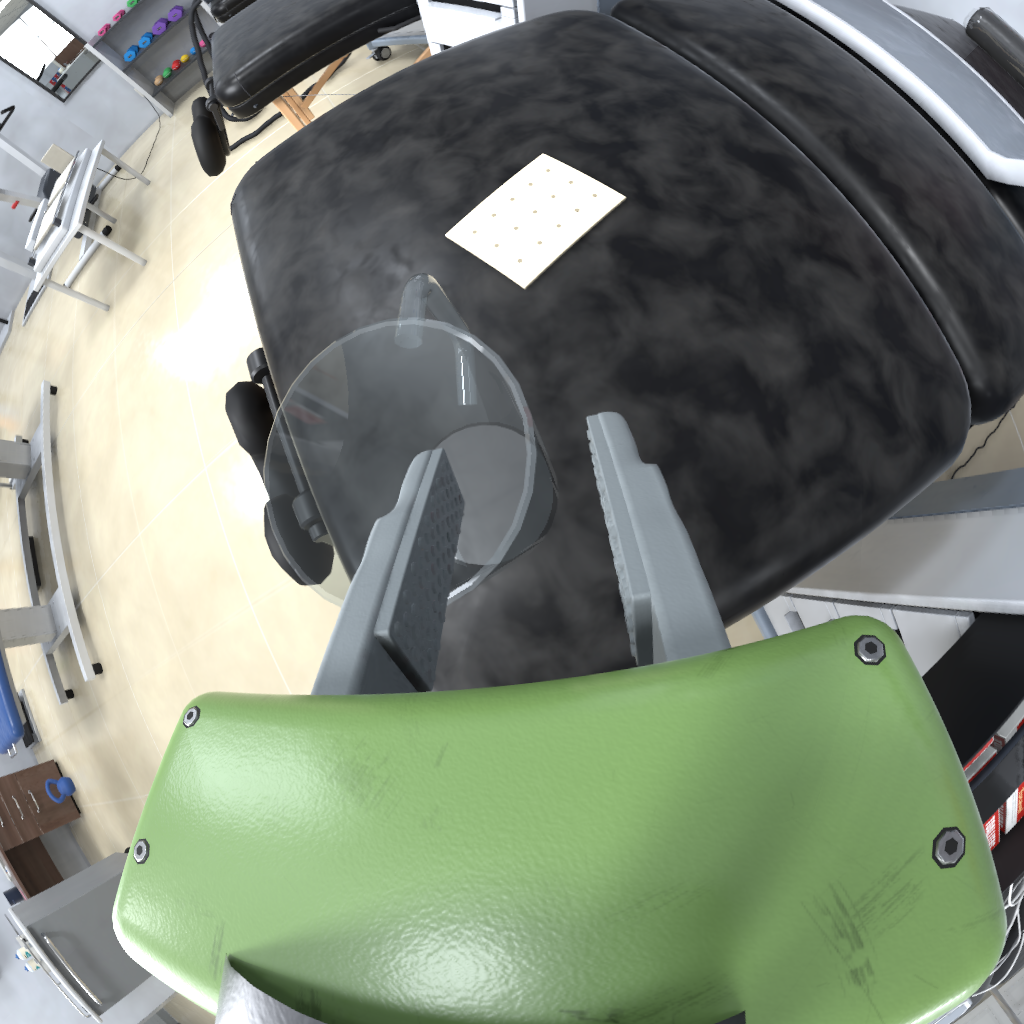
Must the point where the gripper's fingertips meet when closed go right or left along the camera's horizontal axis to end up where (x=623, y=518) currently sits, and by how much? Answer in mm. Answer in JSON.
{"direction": "right", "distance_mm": 19}

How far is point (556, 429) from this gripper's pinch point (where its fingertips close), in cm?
15.2

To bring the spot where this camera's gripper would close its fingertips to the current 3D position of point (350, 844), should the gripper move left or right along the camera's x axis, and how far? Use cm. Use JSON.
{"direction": "left", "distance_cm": 2.0}

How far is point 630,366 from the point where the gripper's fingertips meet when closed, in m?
0.176

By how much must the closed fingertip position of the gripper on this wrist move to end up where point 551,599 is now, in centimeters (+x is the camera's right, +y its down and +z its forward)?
(2.2, 7.9, 14.3)

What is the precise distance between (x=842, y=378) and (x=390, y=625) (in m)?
0.338

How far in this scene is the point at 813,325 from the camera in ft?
0.846

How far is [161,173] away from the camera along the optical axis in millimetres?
1396

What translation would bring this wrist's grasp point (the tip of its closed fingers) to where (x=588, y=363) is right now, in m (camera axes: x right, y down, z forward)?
(0.049, -0.079, 0.144)

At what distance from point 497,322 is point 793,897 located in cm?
32.8

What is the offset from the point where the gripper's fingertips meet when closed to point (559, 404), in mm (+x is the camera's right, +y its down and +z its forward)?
(28, -50, 146)

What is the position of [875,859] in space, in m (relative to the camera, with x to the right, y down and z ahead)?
(0.031, 0.030, 0.021)

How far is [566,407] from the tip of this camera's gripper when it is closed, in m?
0.156

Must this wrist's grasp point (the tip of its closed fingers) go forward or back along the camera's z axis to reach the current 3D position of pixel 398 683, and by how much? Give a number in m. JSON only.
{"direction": "back", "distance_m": 0.062}

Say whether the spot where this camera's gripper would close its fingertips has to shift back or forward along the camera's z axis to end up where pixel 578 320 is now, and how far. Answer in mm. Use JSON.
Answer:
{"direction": "forward", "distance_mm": 146}

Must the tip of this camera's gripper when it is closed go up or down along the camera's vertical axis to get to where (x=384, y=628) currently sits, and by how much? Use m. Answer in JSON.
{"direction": "down", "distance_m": 0.044}

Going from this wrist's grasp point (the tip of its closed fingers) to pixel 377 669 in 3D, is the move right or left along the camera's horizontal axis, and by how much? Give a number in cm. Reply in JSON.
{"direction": "left", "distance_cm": 2.8}

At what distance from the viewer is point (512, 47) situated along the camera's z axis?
31.6cm

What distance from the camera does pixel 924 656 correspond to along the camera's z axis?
0.316 metres

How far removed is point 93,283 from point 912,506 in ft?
10.828
